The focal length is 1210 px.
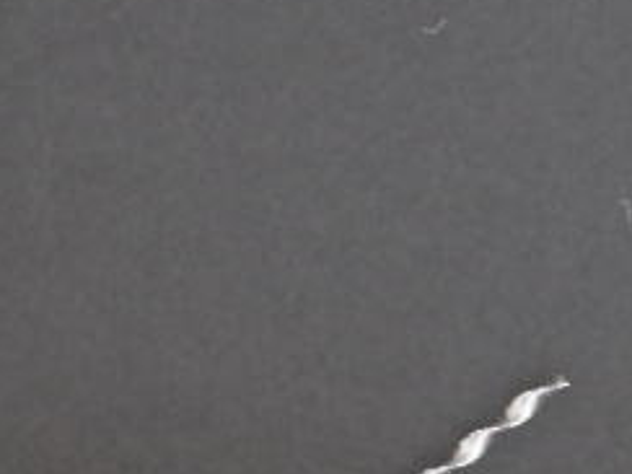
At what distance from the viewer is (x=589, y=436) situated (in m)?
0.236

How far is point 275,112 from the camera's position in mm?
249

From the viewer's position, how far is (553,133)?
0.803 ft

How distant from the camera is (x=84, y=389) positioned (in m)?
0.244

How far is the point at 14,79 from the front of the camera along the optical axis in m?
0.253

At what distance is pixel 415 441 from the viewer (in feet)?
0.781

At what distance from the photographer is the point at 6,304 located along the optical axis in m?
0.247
